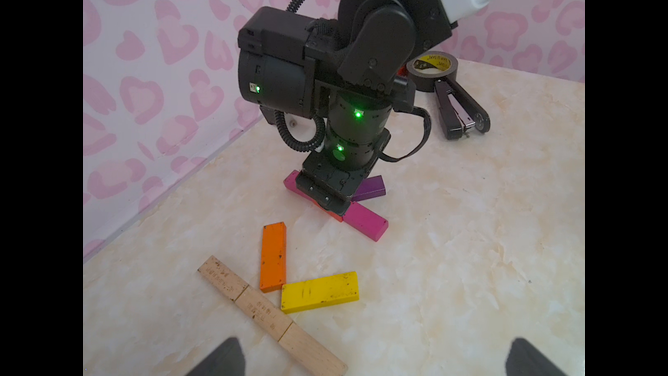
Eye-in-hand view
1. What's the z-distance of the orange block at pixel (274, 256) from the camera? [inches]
About 14.8 in.
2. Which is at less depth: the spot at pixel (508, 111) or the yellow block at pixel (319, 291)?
The yellow block at pixel (319, 291).
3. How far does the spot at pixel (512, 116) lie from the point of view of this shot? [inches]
About 18.3 in.
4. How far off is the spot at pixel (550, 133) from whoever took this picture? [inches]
About 16.6 in.
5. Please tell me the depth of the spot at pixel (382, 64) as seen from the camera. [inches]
About 6.5 in.
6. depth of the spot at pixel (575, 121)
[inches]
About 16.8 in.
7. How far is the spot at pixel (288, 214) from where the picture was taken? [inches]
About 17.1 in.
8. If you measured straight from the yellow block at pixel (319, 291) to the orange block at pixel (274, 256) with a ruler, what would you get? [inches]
About 3.2 in.
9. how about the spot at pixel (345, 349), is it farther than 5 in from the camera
Yep.
